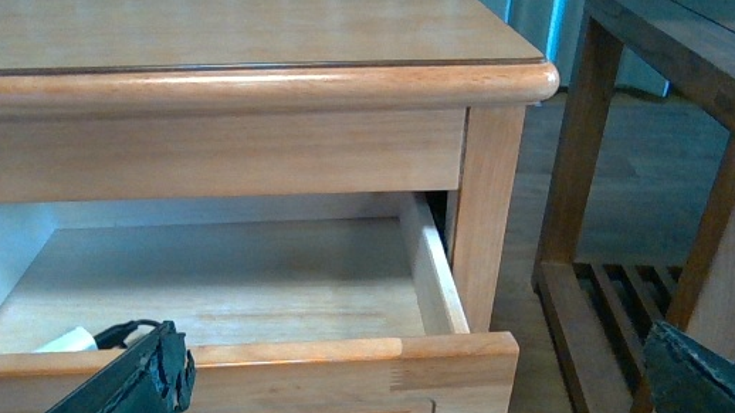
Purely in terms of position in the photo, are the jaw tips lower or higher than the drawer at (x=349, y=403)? The jaw tips are higher in the photo.
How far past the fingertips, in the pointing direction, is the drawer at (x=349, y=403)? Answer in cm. Looks like 12.1 centimetres.
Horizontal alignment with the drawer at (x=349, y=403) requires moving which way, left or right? The drawer at (x=349, y=403)? left.
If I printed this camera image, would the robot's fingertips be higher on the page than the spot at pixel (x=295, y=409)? Yes.
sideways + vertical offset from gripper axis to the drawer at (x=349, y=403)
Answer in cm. Go 1.1 centimetres left and 15.8 centimetres down.
